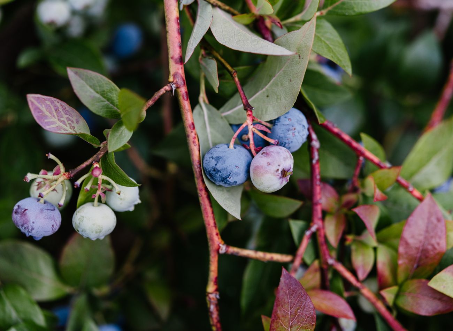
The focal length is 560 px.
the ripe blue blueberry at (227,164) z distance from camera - 16 centimetres.
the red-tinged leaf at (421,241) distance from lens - 19 centimetres.
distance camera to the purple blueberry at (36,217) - 16 centimetres.
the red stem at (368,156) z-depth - 19 centimetres.
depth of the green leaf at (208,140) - 18 centimetres.
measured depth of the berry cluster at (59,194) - 17 centimetres.
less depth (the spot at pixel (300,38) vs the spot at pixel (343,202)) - The spot at pixel (300,38).
